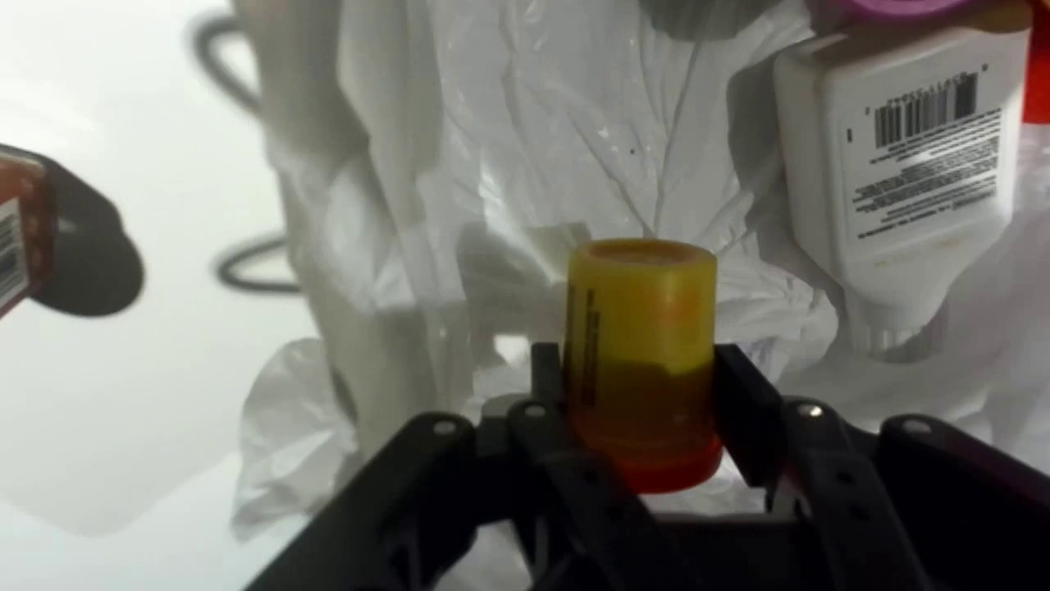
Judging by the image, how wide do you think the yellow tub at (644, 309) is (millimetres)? Best guess: 36 mm.
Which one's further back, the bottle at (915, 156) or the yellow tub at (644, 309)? My answer is the bottle.
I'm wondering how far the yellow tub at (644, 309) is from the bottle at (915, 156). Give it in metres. About 0.093 m, straight-line.
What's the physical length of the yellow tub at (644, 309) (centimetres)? 6.2 cm.
